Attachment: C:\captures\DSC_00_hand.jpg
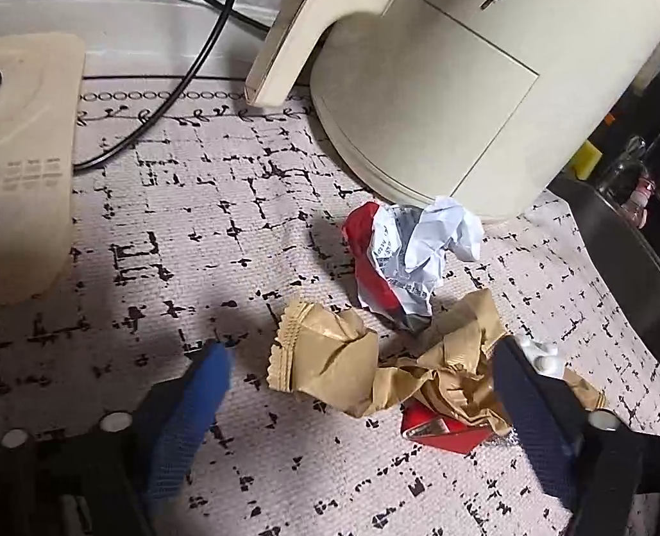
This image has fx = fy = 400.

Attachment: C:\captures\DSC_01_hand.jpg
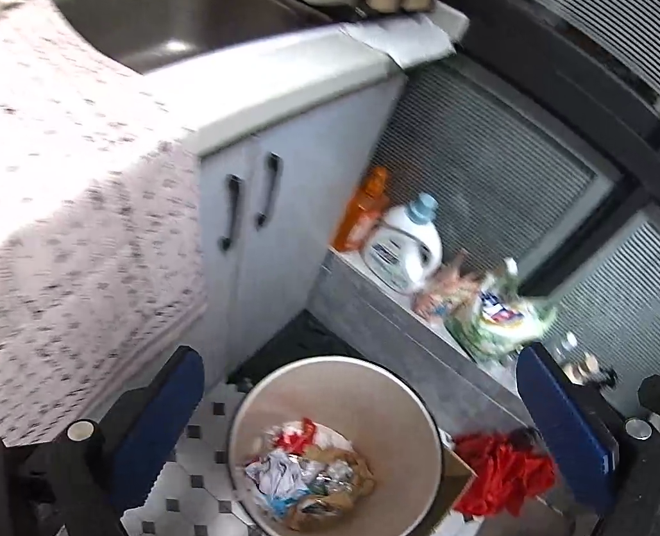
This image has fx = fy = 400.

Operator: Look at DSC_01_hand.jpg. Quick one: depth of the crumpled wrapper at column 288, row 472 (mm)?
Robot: Close to 550mm.
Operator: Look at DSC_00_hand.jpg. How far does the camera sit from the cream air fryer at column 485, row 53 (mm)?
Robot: Somewhere near 182mm.
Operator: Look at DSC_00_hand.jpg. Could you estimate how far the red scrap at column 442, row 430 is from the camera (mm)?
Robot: Its depth is about 165mm.
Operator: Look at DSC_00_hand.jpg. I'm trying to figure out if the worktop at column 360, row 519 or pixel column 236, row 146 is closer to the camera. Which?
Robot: The worktop at column 360, row 519 is the nearer one.
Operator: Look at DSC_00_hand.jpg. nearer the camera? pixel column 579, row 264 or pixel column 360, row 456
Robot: Should be pixel column 360, row 456.
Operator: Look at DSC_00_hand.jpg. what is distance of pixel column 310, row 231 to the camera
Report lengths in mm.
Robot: I'd say 232mm.
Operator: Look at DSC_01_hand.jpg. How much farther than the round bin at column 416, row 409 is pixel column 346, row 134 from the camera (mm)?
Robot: Just about 117mm.
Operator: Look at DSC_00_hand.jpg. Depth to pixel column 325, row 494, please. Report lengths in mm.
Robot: The depth is 145mm.
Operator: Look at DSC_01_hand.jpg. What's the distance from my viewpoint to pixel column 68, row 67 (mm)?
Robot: Its depth is about 285mm.
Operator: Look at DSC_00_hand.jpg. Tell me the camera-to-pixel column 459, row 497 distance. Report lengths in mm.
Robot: About 163mm.
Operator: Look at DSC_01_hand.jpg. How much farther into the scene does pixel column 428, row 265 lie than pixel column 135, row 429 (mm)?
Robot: That's about 804mm.
